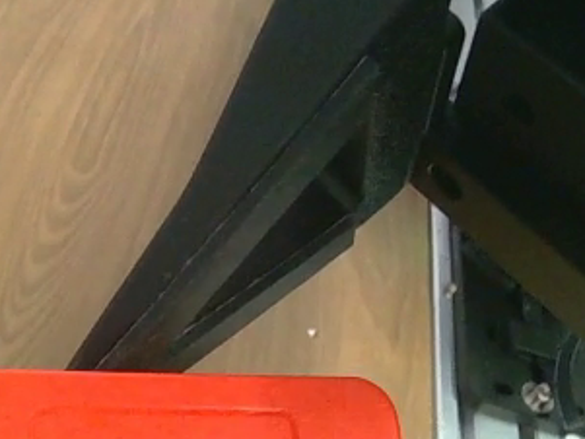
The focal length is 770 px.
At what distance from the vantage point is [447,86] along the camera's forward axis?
0.428ft

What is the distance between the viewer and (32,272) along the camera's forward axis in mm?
349

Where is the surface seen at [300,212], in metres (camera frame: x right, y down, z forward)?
(0.001, -0.001, 0.134)

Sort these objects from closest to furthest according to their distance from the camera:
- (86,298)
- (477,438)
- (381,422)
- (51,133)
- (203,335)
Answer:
(381,422) → (203,335) → (86,298) → (477,438) → (51,133)

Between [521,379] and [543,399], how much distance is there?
0.013m

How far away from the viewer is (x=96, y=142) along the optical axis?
16.50 inches

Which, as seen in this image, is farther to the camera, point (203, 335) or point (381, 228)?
point (381, 228)

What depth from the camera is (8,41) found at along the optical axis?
454mm

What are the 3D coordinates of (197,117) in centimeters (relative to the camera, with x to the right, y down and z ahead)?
(-5.8, -6.1, 46.0)

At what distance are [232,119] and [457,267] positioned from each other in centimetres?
34.8

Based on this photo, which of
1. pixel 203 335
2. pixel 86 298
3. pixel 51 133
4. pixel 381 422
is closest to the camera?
pixel 381 422

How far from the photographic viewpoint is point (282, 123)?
99 millimetres

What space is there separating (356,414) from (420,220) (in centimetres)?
37.2

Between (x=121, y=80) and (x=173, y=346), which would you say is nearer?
(x=173, y=346)

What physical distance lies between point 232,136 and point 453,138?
52 millimetres

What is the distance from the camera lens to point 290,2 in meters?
0.101

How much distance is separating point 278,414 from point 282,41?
0.047m

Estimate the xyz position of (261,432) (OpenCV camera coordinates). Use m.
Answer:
(-0.004, 0.025, 0.089)

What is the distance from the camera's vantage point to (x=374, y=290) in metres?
0.412

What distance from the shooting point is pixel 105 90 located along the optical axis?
0.452 meters

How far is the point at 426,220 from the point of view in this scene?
0.462m
